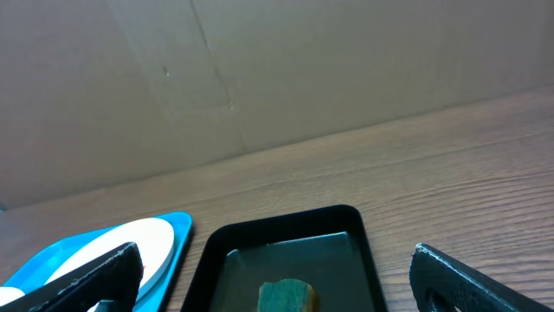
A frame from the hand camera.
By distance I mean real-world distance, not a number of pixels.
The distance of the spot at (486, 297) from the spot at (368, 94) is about 0.552 m.
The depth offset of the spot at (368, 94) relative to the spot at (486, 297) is 0.510 m.
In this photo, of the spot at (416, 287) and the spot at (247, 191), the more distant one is the spot at (247, 191).
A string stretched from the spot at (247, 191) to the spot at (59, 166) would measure 0.551 m.
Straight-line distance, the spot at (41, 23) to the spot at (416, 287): 0.748 m.
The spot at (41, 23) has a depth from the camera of 0.551 m.
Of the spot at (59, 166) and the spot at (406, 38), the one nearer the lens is the spot at (406, 38).
